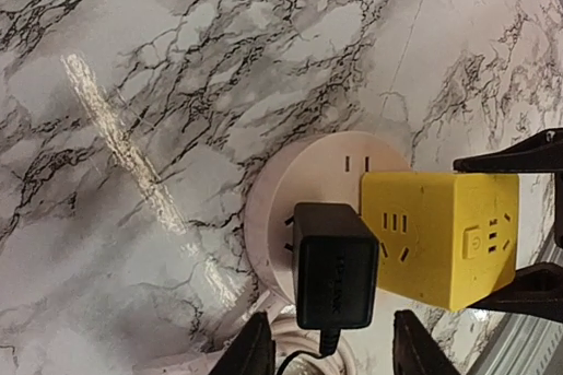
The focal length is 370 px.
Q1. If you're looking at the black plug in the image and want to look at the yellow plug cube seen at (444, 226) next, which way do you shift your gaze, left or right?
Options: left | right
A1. right

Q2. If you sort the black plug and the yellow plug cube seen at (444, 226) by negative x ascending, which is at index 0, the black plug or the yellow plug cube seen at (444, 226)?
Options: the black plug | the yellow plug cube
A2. the yellow plug cube

